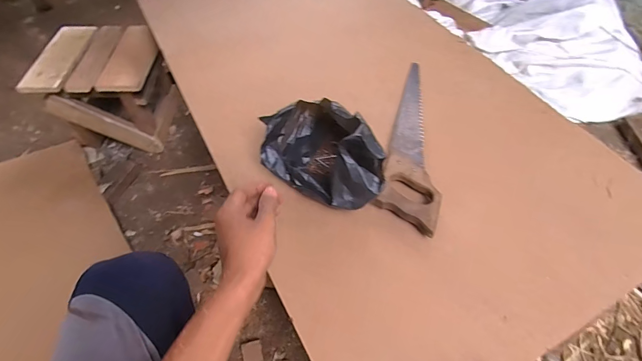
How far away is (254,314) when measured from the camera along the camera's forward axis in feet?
2.586

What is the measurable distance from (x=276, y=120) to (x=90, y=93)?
656mm

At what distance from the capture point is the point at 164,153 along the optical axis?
1090 millimetres

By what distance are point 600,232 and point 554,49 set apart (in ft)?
3.070

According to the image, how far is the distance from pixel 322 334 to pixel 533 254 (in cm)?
32.9

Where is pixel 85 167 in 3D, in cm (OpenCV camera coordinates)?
(-66.6, -3.6, 100.2)

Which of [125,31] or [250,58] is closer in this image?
[250,58]

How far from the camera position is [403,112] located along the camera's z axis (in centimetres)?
69.2

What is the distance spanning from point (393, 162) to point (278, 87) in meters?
0.294

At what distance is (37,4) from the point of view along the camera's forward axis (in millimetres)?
1666

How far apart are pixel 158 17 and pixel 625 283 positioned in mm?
1097

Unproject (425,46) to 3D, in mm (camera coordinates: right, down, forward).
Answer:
(242, -312, 824)

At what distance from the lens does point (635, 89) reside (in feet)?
3.666

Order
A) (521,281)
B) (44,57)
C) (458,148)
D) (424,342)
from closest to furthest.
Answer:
1. (424,342)
2. (521,281)
3. (458,148)
4. (44,57)

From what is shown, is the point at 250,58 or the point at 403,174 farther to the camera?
the point at 250,58

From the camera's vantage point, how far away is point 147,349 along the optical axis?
34.8cm

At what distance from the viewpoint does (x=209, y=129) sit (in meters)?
0.672

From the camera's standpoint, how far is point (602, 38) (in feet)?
3.854

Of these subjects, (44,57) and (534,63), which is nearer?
(44,57)

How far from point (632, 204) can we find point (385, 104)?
44.2 cm

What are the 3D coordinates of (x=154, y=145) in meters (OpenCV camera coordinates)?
(-0.508, -0.108, 1.088)

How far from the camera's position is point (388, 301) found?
0.490 m

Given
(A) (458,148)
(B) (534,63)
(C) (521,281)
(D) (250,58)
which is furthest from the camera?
(B) (534,63)
